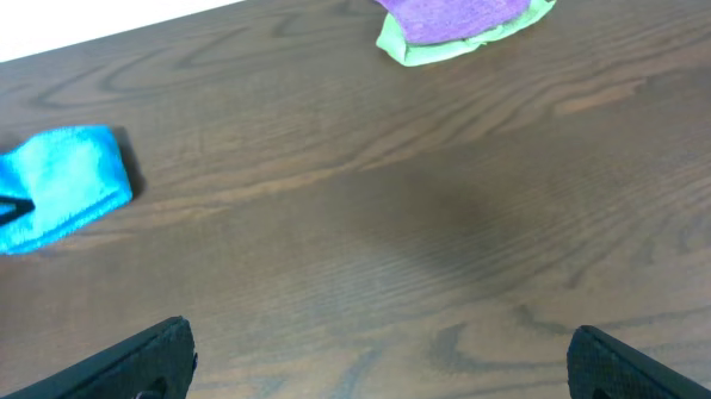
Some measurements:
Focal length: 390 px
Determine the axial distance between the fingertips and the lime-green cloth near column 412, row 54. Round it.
~44cm
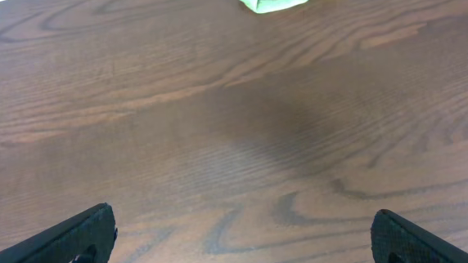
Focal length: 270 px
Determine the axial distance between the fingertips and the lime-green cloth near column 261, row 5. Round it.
~44cm
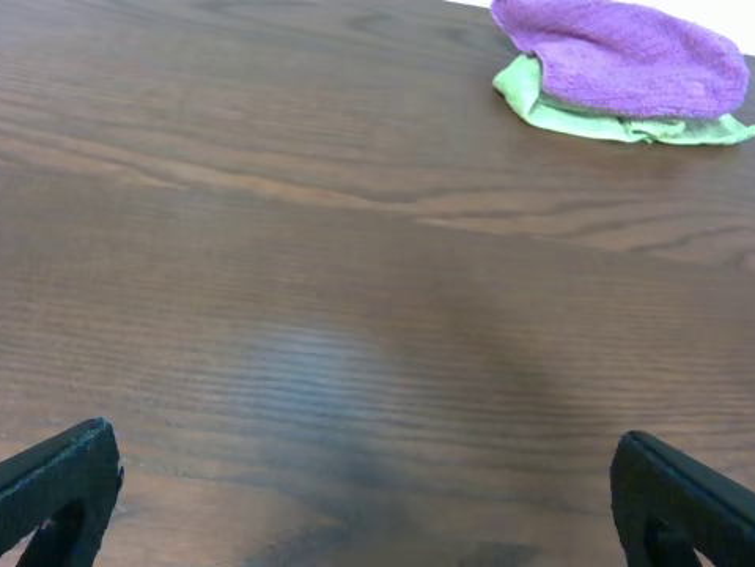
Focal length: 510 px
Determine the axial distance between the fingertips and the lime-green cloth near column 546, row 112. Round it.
~36cm
